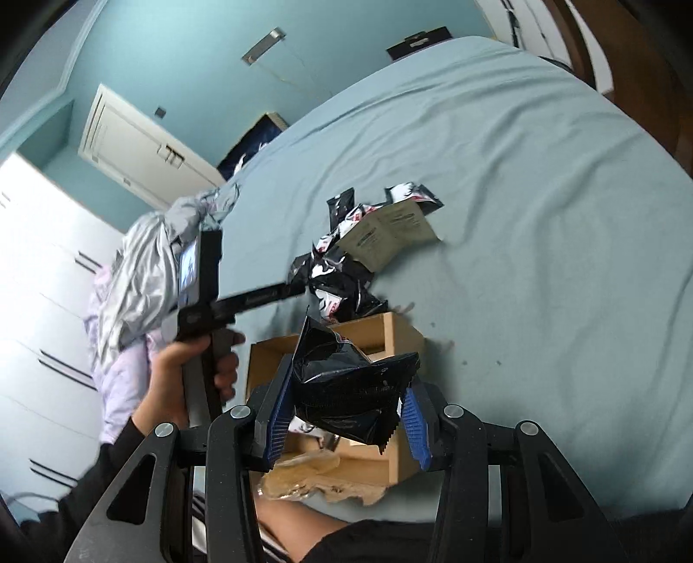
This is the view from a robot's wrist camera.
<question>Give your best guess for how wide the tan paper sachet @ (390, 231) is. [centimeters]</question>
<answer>9.0 centimetres</answer>
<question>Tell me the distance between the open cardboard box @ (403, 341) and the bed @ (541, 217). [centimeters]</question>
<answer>19.2 centimetres</answer>
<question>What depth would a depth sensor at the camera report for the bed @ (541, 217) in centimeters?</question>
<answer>21.0 centimetres</answer>
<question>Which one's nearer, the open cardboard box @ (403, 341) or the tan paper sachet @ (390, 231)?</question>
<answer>The open cardboard box</answer>
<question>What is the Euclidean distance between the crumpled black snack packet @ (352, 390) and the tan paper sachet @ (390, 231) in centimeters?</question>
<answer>20.8 centimetres</answer>
